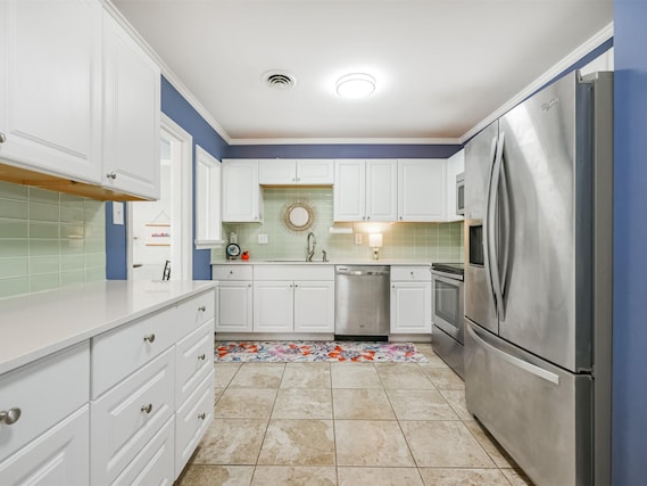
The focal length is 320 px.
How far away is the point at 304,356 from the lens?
3120 millimetres

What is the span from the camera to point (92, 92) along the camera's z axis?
4.13 feet

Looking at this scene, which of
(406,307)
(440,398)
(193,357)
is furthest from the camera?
(406,307)

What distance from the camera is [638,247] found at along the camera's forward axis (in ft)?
3.66

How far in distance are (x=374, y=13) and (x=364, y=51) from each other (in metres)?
0.34

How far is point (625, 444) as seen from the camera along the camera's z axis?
3.82 ft

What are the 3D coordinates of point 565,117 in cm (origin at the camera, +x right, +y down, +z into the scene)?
(96, -49, 125)

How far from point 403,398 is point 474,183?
158cm

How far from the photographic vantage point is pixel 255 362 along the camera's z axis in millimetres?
2961

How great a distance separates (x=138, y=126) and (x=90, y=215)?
560mm

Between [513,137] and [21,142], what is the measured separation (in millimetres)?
1940

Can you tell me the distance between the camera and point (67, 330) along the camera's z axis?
824 millimetres

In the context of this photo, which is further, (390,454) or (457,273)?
(457,273)

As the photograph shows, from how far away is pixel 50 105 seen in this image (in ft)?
3.54

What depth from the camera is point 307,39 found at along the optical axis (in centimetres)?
202

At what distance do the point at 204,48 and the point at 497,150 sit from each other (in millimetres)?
1953

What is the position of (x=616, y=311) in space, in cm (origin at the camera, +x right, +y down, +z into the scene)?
(111, 26, 120)

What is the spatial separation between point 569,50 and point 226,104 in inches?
106

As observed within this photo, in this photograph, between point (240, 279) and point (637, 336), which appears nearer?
point (637, 336)

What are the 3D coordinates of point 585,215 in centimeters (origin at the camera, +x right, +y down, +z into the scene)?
(100, -10, 121)

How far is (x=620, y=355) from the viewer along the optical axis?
3.90 ft

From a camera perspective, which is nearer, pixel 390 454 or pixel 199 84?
pixel 390 454

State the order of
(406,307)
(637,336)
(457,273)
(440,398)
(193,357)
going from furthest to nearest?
1. (406,307)
2. (457,273)
3. (440,398)
4. (193,357)
5. (637,336)
